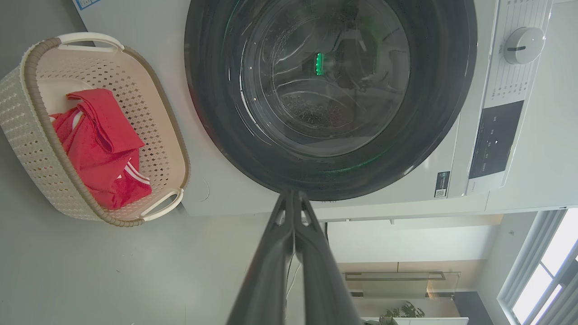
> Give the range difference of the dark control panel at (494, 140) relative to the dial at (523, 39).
The dark control panel at (494, 140) is farther by 4.0 inches.
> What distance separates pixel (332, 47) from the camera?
Estimated at 15.7 inches.
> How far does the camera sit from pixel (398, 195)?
19.8 inches or so.
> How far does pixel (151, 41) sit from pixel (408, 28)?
17.4 inches or so.
